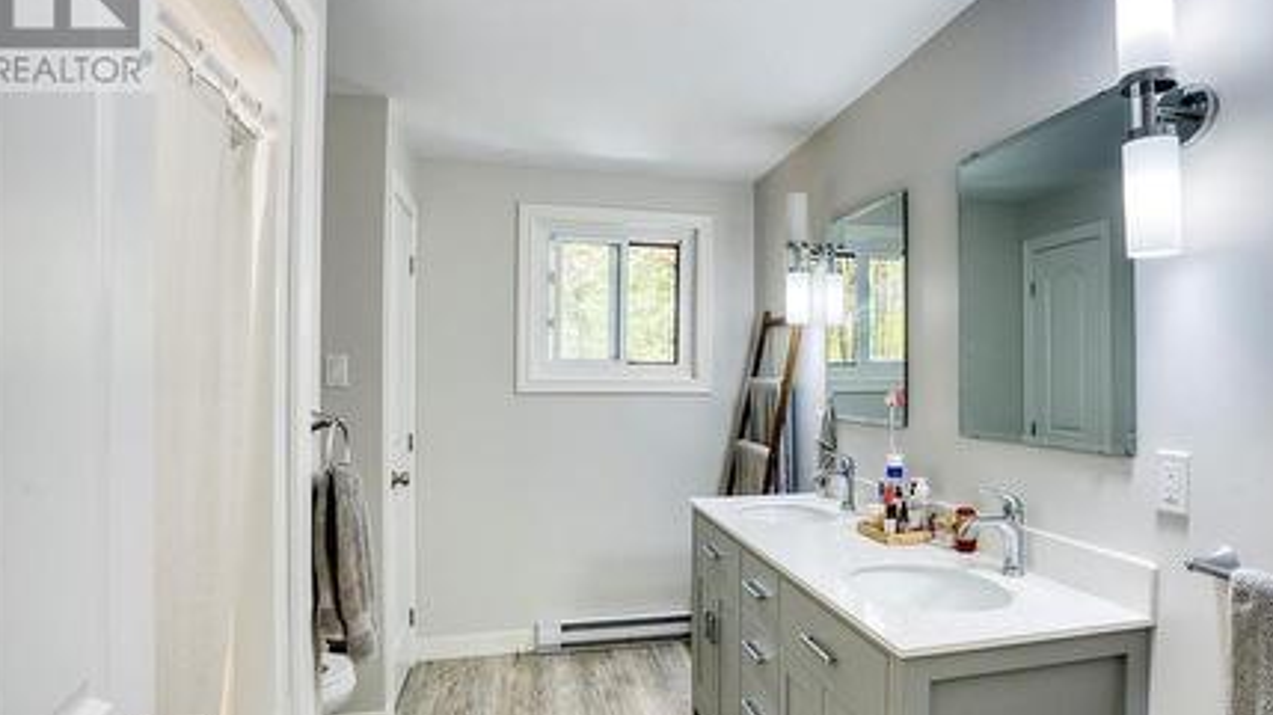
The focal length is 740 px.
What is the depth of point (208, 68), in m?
1.241
